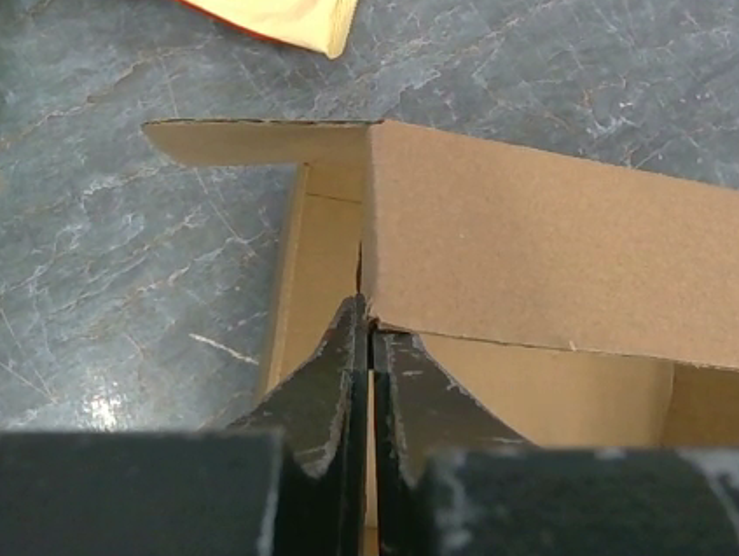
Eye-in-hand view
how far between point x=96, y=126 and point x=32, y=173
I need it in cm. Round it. ~4 centimetres
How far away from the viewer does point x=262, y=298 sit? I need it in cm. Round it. ~38 centimetres
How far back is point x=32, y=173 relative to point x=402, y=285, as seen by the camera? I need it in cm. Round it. ~24 centimetres
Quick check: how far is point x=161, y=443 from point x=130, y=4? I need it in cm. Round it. ~40 centimetres
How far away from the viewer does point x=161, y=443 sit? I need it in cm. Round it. ~4 centimetres
